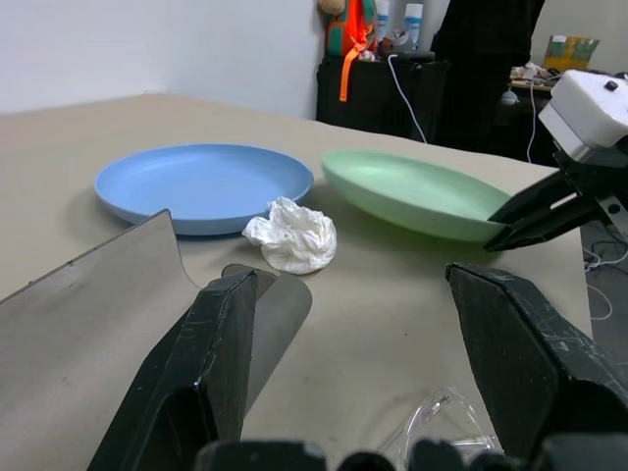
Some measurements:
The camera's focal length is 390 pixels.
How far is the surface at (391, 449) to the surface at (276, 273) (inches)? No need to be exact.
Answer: Roughly 6in.
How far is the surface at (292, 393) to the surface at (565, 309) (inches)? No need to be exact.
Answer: Roughly 8in.
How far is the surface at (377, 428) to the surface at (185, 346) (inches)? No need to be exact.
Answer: Roughly 5in.
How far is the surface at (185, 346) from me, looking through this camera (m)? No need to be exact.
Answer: Somewhere near 0.07m.
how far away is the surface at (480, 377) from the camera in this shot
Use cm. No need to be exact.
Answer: That's 9cm.
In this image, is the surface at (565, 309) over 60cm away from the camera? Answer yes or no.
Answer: No
